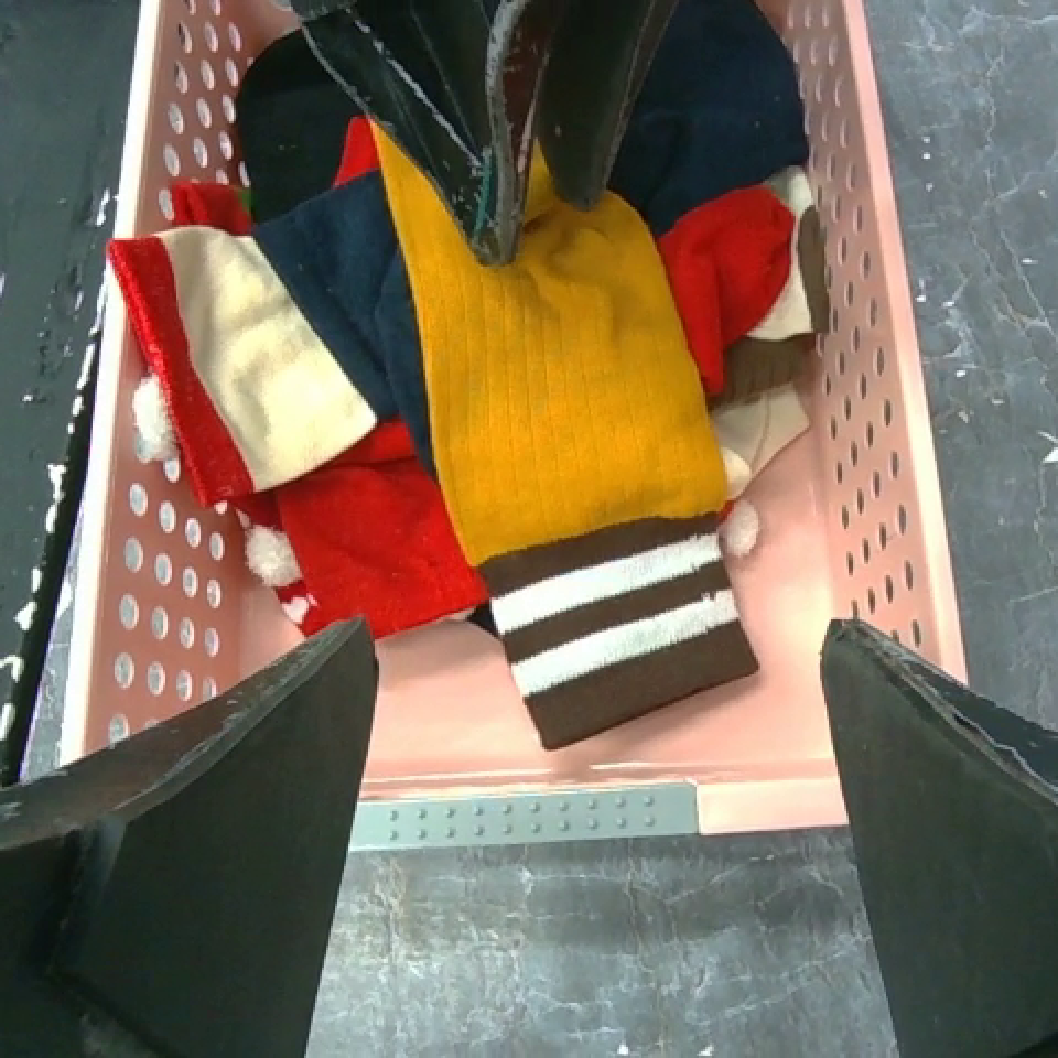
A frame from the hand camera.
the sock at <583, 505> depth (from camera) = 274 mm.
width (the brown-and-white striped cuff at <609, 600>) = 72 mm.
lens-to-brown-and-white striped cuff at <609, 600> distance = 284 mm.
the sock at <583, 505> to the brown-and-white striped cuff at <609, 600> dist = 31 mm.
